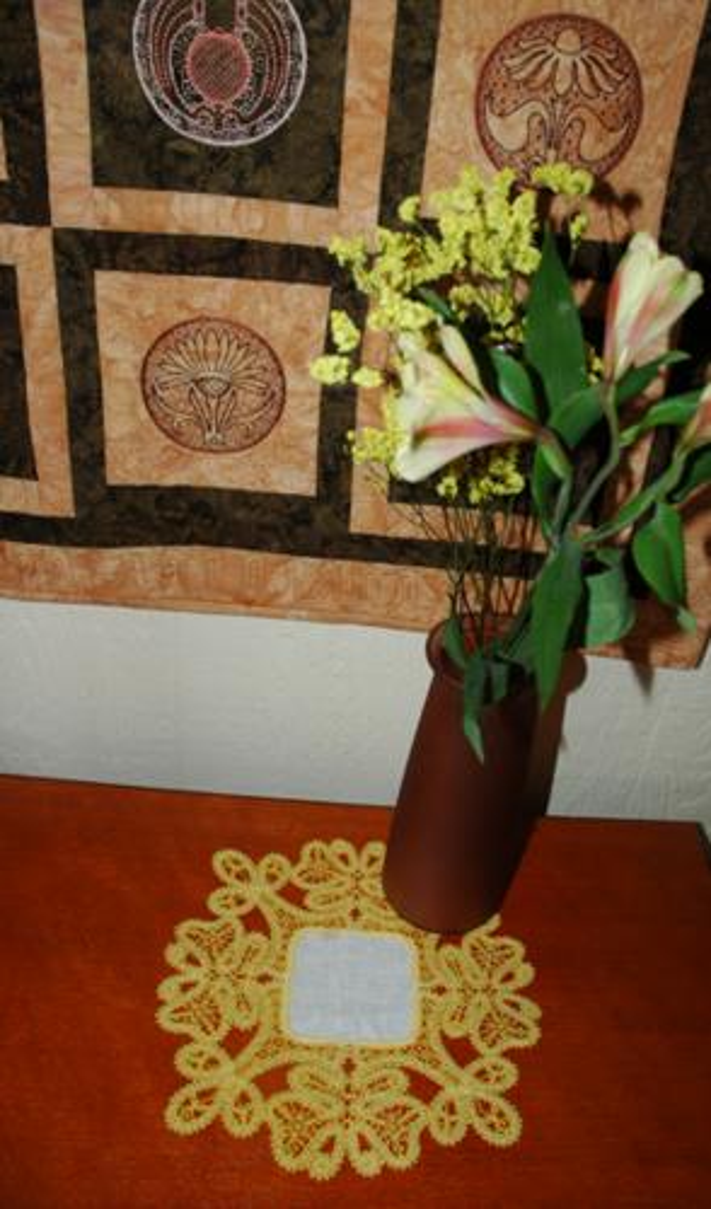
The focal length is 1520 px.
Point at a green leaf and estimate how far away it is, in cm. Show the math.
Position in the image: (555, 330)
Opposite edges: (547, 230), (555, 412)
Apparent size = sqrt((555 - 547)**2 + (412 - 230)**2) = 182 px
Real size ~ 10.7 cm
Depth = focal length * real size / apparent size = 1520 * 10.7 / 182 = 89.4 cm
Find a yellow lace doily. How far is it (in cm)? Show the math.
Position in the image: (337, 1077)
Opposite edges: (168, 961), (511, 1082)
Apparent size = sqrt((511 - 168)**2 + (1082 - 961)**2) = 364 px
Real size ~ 25.4 cm
Depth = focal length * real size / apparent size = 1520 * 25.4 / 364 = 106.1 cm
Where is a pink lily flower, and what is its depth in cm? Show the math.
Position in the image: (448, 409)
Opposite edges: (441, 330), (458, 458)
Apparent size = sqrt((458 - 441)**2 + (458 - 330)**2) = 129 px
Real size ~ 7.2 cm
Depth = focal length * real size / apparent size = 1520 * 7.2 / 129 = 84.8 cm
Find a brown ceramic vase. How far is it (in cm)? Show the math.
Position in the image: (460, 806)
Opposite edges: (441, 627), (441, 932)
Apparent size = 932 - 627 = 305 px
Real size ~ 21.5 cm
Depth = focal length * real size / apparent size = 1520 * 21.5 / 305 = 107.1 cm
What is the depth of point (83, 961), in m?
1.10
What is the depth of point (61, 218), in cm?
106.8
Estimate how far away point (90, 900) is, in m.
1.15
